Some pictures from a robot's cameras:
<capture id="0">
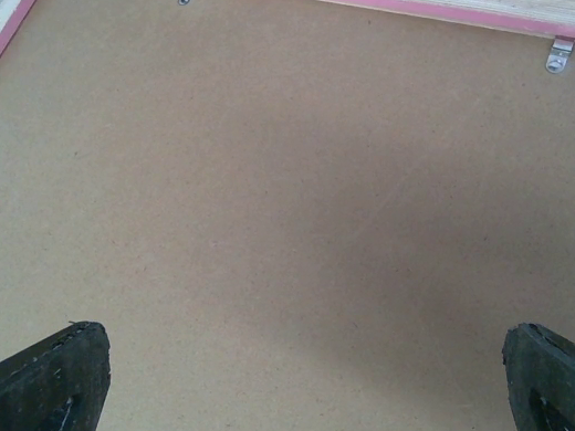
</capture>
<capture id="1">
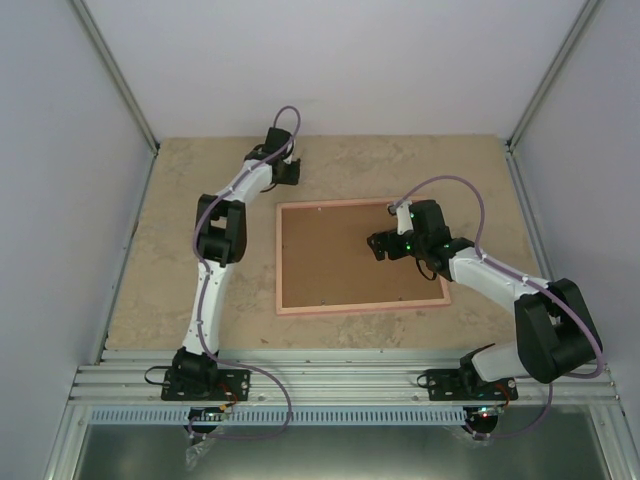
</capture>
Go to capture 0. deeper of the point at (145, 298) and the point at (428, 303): the point at (145, 298)
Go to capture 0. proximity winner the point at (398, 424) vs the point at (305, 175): the point at (398, 424)
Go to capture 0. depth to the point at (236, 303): 19.4 cm
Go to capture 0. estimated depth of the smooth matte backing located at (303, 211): 19.8 cm
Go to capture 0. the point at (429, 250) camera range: 18.0 cm
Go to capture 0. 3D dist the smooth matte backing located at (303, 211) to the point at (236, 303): 5.1 cm
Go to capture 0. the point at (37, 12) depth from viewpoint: 27.8 cm
